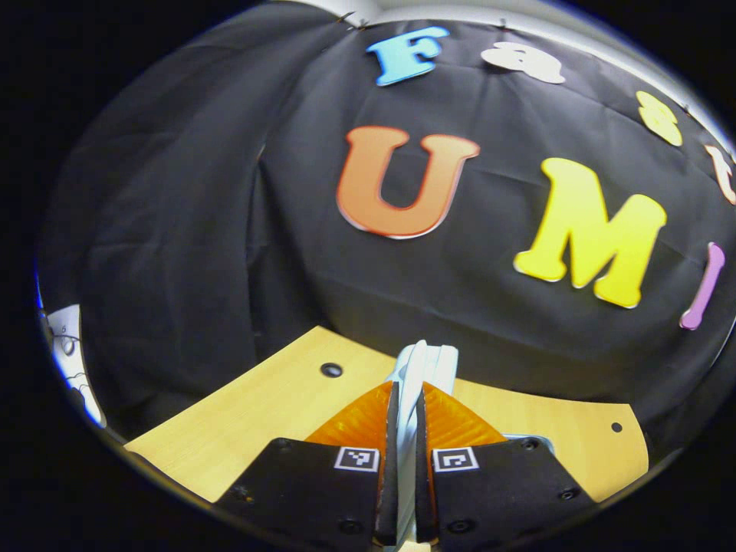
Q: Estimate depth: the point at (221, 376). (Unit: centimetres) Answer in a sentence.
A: Relative to the camera, the point at (221, 376) sits at a depth of 62.9 centimetres.
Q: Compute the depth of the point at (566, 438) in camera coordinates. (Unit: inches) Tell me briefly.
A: The point at (566, 438) is at a depth of 11.3 inches.
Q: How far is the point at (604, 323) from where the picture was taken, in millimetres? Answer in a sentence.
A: From the lens, the point at (604, 323) is about 338 millimetres away.
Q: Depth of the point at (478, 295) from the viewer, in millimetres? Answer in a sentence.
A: The range from the camera to the point at (478, 295) is 457 millimetres.
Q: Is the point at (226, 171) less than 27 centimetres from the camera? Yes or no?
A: no
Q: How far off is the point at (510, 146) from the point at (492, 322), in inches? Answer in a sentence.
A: The direct distance between the point at (492, 322) and the point at (510, 146) works out to 16.7 inches.
